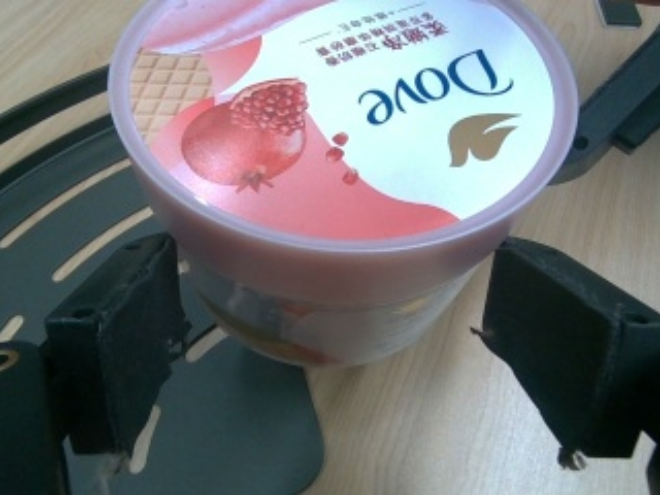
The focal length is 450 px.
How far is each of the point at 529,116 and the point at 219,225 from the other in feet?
0.183

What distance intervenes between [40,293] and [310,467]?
147 mm

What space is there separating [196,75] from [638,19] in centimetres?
34.6

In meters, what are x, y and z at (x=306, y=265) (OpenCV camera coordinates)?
(-0.004, 0.003, 0.067)

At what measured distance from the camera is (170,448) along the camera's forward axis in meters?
0.166

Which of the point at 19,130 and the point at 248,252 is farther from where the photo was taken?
the point at 19,130

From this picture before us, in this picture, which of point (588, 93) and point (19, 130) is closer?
point (19, 130)

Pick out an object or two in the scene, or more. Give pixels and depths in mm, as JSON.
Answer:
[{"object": "tub", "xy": [341, 155], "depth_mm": 73}]

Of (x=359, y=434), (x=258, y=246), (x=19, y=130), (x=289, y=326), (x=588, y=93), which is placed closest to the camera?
(x=258, y=246)

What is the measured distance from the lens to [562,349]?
76 mm

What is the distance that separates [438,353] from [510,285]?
0.108 metres

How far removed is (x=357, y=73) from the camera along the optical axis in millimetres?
81

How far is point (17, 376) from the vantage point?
0.188 ft

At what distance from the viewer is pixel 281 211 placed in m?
0.068

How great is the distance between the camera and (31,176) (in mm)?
235

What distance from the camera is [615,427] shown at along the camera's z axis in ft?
0.231

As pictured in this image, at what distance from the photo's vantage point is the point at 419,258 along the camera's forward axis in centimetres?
6.8

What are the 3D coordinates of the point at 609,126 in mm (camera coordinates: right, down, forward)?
(61, -26, 102)
